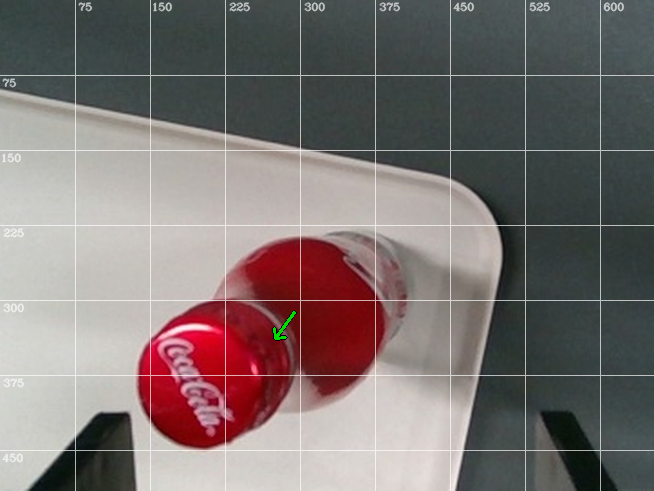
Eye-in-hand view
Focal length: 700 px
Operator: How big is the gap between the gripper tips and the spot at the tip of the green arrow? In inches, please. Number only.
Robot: 1.0
